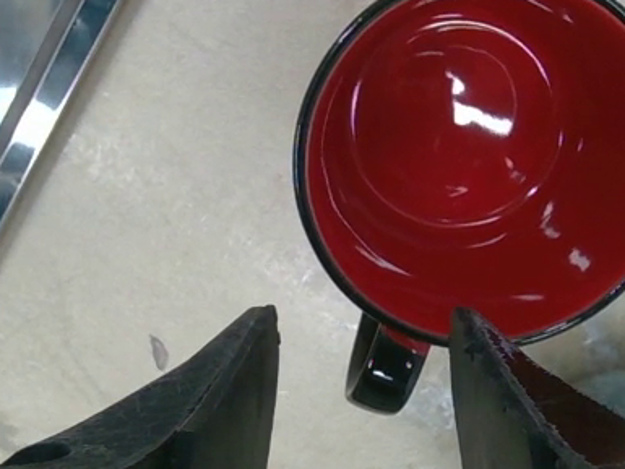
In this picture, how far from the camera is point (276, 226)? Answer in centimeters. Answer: Around 25.4cm
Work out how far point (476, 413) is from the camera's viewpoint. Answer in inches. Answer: Around 4.4in
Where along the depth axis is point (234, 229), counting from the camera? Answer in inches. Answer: Around 10.1in
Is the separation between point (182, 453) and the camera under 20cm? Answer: Yes
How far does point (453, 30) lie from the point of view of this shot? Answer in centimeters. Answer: Around 20.5cm
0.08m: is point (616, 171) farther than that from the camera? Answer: Yes
